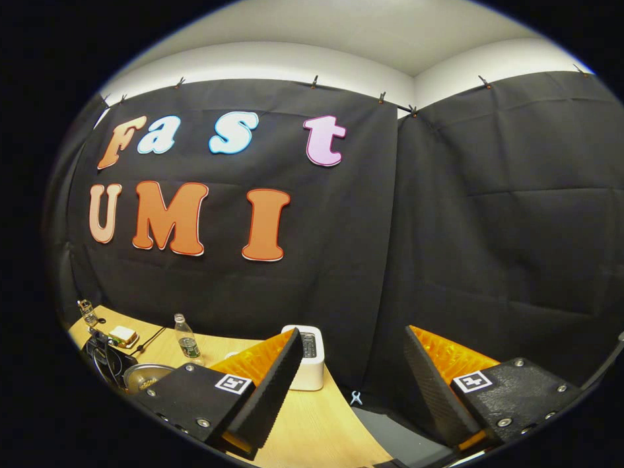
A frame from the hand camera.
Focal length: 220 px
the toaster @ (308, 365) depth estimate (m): 0.383
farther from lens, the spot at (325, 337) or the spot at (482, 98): spot at (325, 337)
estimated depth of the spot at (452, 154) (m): 0.555
